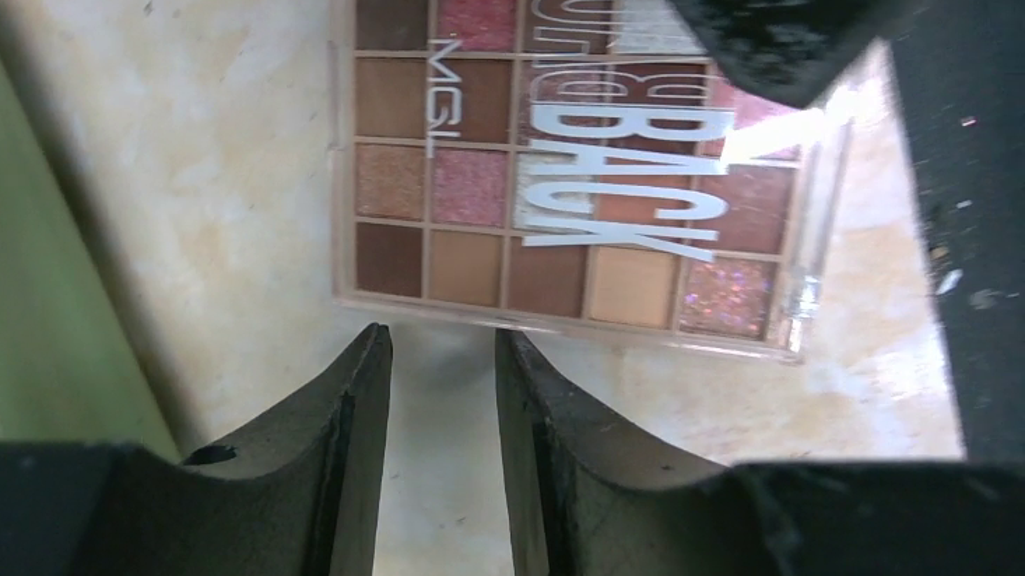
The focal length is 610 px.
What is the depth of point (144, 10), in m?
0.158
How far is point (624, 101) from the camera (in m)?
0.126
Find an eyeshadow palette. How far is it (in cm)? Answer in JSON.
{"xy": [582, 195], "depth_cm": 13.4}
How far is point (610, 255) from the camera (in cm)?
13.6
